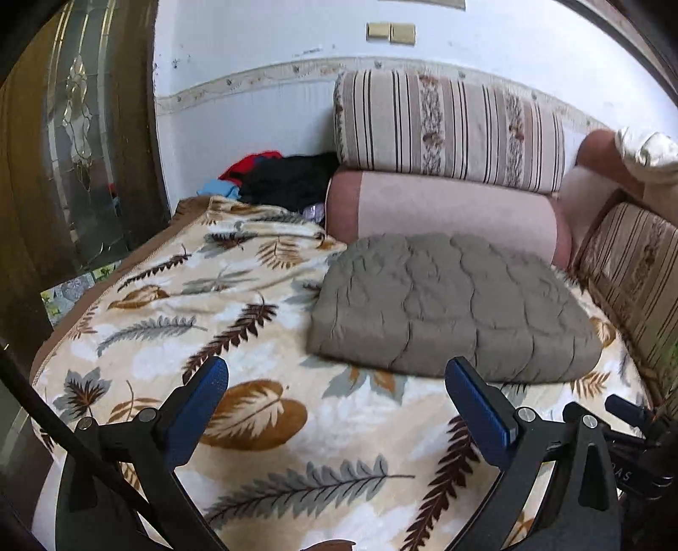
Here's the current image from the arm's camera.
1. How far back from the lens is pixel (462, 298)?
Depth: 33.9 centimetres.
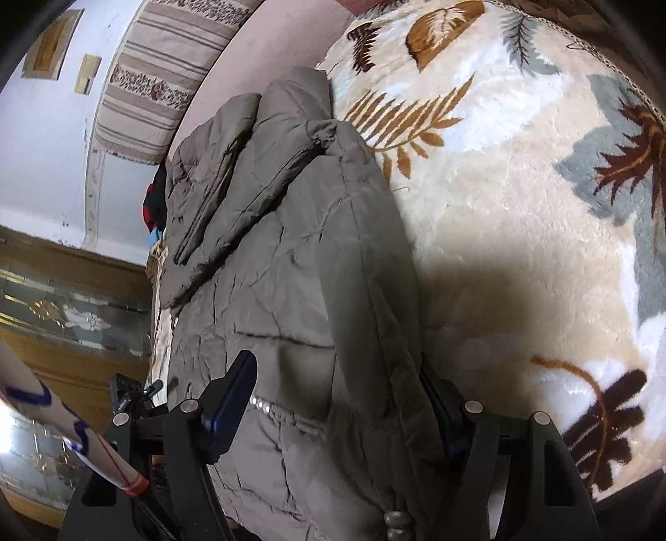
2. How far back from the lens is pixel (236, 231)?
Depth: 26.5 centimetres.
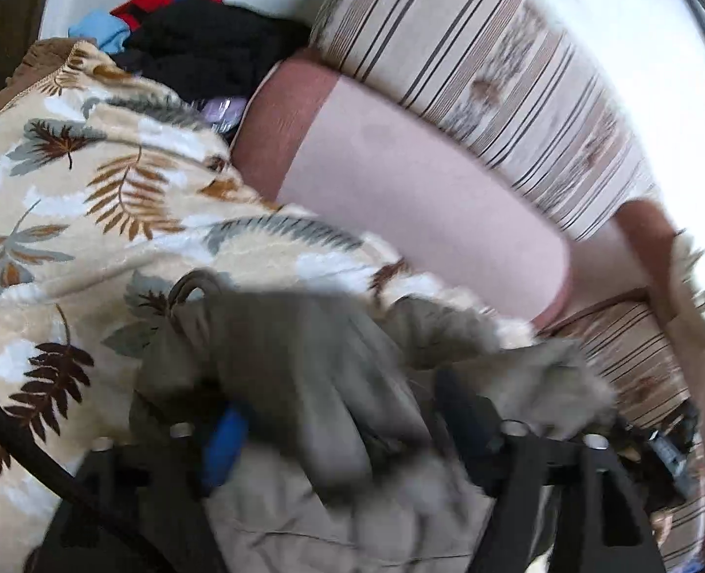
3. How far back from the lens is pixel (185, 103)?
Depth: 34.4 centimetres.
